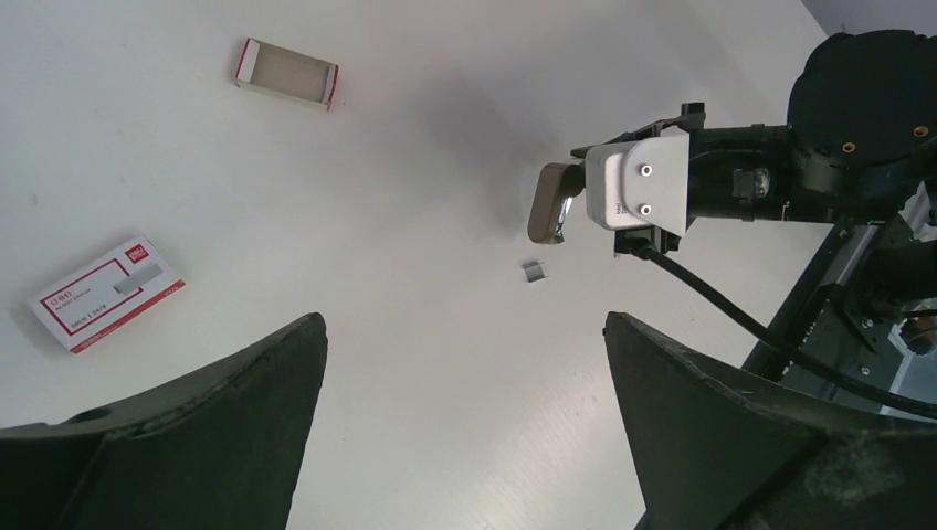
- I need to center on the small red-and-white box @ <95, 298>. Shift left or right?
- Left
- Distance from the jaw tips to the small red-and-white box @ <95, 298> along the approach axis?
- 8.3 cm
